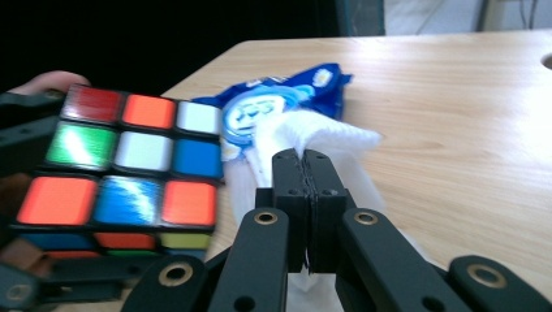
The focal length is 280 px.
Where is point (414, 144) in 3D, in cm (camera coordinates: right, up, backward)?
(12.8, 1.0, -25.8)

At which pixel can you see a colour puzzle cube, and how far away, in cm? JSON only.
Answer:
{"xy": [123, 169], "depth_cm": 9.3}

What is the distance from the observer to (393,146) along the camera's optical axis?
264mm

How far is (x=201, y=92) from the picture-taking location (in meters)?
0.48

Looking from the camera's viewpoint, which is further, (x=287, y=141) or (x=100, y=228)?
(x=287, y=141)

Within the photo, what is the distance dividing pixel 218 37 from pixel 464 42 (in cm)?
113.0

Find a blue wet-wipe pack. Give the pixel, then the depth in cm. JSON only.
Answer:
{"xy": [287, 98], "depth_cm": 31.8}

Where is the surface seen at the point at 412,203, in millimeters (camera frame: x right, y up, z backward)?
(103, -36, -213)

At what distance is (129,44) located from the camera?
0.97 m

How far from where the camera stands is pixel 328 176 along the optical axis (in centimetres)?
8.2

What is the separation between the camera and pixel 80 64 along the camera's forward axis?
0.85m

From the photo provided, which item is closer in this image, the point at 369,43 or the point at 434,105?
the point at 434,105

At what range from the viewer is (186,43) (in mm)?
1164

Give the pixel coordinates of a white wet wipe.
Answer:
(313, 139)

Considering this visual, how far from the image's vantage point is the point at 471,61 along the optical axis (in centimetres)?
33.3

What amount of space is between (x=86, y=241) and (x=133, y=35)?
1.08 meters

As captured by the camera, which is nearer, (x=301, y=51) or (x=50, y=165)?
(x=50, y=165)

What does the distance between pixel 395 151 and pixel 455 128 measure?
61mm

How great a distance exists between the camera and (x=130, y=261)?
9.9 cm

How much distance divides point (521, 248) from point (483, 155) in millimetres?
84
